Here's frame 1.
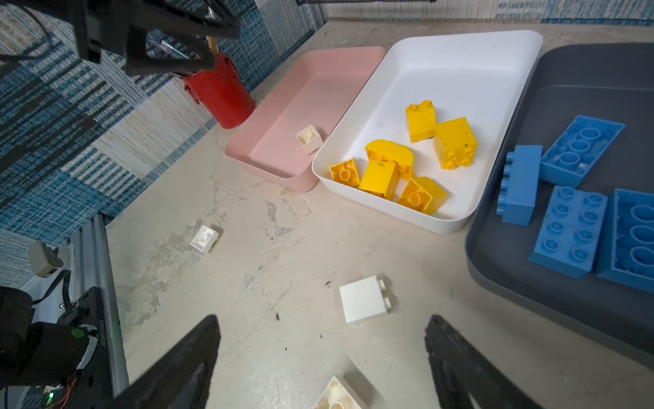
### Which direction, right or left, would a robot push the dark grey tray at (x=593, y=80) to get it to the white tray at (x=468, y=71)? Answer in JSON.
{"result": "left"}

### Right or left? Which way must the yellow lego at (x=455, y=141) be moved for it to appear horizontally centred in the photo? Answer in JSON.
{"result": "left"}

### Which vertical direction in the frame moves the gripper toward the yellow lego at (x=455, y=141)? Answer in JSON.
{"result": "up"}

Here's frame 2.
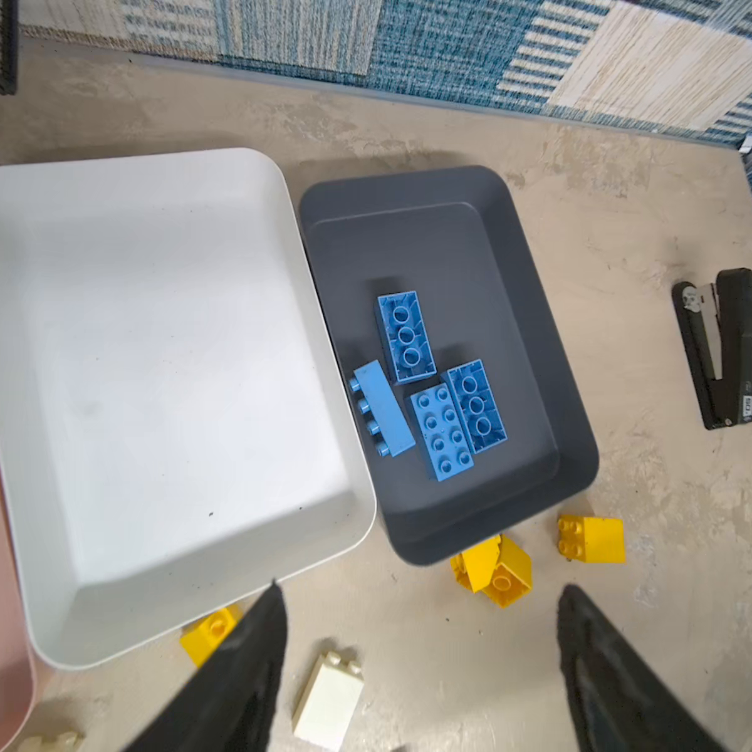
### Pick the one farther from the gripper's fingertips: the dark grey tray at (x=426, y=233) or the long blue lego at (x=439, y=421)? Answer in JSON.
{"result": "dark grey tray"}

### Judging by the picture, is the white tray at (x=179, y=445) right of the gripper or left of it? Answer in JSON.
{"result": "left"}

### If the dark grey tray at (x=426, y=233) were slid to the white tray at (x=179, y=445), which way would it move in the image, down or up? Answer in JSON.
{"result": "down"}

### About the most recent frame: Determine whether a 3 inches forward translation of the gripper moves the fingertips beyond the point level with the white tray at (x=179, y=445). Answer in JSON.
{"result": false}

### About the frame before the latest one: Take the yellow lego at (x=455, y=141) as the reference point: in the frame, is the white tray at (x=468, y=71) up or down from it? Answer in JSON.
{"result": "up"}

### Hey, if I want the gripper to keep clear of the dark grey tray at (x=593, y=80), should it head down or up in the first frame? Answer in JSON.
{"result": "down"}

